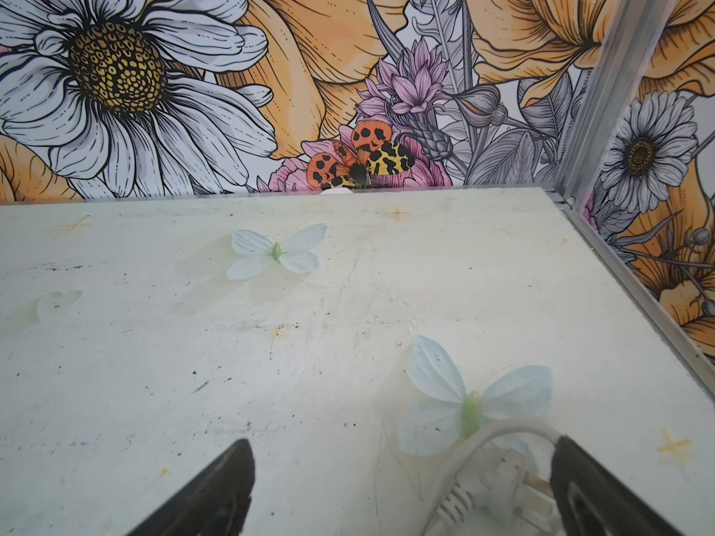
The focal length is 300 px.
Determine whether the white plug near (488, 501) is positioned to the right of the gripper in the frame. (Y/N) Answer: Y
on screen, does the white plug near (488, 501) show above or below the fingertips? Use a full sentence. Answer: In the photo, the white plug near (488, 501) is below the fingertips.
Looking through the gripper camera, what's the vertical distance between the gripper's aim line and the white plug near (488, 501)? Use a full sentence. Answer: In the eye-in-hand camera, the up/down gap between the gripper's aim and the white plug near (488, 501) is 69 millimetres down.
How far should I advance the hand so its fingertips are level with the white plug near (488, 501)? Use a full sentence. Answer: Counting only the direction the gripper points, the white plug near (488, 501) is ahead of the jaw tips by 25 millimetres.
